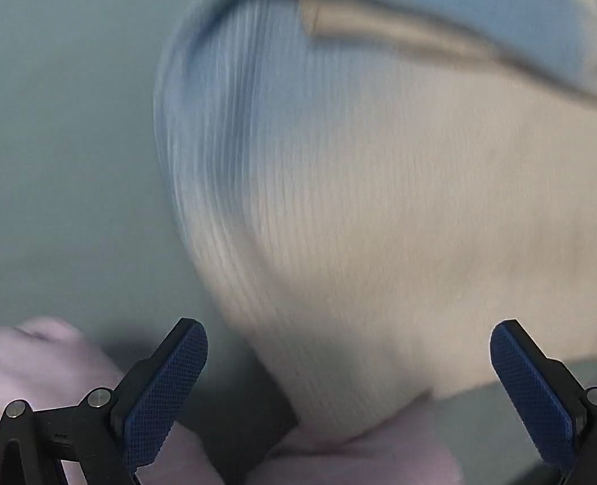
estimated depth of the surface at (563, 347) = 0.241 meters
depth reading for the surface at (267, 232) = 0.222 meters
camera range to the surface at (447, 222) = 0.236 meters
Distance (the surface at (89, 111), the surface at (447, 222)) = 0.284 meters
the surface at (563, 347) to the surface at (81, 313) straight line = 0.392 meters
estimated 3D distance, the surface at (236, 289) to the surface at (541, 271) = 0.241 meters
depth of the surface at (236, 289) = 0.211 meters
